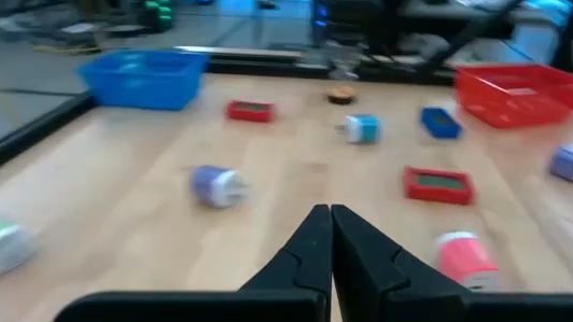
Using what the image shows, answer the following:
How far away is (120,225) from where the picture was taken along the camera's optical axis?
302 mm

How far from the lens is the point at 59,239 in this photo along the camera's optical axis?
0.29 meters

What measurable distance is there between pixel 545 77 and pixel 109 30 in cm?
415.8

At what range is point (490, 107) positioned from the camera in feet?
1.49

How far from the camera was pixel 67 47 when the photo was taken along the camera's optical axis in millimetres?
3562

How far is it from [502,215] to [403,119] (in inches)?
8.23

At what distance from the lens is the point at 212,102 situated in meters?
0.53

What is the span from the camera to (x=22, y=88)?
2.74 metres

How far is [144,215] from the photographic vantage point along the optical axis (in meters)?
0.31

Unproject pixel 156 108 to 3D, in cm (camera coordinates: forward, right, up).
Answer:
(50.5, -18.7, 7.6)

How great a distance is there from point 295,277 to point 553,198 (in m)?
0.38

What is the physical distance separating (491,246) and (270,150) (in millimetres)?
243

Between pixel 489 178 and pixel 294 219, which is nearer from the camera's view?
pixel 294 219

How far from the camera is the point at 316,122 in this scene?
0.48m

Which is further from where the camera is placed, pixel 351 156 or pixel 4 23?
pixel 4 23

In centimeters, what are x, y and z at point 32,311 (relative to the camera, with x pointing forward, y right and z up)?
(23.1, -16.6, -9.9)

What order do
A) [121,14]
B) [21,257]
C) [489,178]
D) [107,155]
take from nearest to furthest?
[21,257] → [489,178] → [107,155] → [121,14]

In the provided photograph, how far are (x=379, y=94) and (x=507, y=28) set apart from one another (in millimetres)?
533

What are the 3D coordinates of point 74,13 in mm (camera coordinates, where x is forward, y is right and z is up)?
(3825, -2323, 1622)

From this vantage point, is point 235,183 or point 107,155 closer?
point 235,183

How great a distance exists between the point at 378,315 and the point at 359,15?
578 millimetres

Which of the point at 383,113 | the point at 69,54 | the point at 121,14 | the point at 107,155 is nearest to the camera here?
the point at 107,155

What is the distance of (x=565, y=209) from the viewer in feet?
1.05
